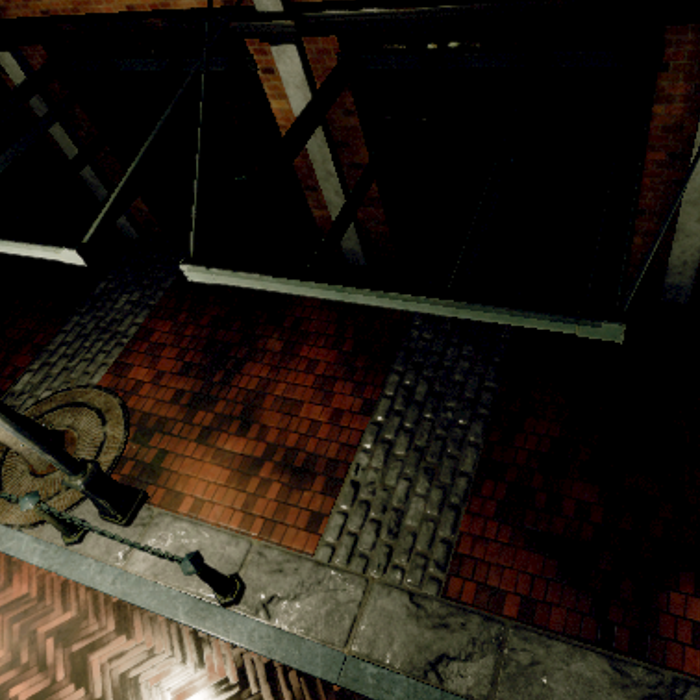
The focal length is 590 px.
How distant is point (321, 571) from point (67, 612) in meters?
2.67

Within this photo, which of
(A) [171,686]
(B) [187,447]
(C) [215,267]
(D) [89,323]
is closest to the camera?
(C) [215,267]

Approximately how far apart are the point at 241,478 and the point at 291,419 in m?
0.83

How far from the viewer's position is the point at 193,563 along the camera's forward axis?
203 inches

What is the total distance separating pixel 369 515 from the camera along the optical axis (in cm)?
592

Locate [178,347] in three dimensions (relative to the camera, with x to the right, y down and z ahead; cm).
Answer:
(-221, -6, 804)

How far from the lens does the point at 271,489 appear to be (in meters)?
6.40

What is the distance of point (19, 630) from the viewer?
6.36 metres

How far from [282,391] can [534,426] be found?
2.93 meters

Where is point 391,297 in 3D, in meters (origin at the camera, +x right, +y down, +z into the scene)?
(0.28, -0.34, 3.67)

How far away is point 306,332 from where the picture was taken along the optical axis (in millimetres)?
7613

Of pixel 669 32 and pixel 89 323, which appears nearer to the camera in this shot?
pixel 669 32

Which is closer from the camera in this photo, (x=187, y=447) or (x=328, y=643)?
(x=328, y=643)

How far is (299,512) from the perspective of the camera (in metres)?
6.17

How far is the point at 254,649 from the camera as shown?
5465mm

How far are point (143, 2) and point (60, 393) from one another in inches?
189

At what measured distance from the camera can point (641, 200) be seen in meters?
5.74

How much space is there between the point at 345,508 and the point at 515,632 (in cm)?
193

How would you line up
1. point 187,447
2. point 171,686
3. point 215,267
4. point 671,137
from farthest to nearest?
point 187,447 → point 171,686 → point 671,137 → point 215,267

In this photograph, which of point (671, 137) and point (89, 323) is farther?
point (89, 323)

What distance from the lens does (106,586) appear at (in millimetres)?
6218

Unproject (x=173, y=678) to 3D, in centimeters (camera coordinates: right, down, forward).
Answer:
(-156, 294, 567)

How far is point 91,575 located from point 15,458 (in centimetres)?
209
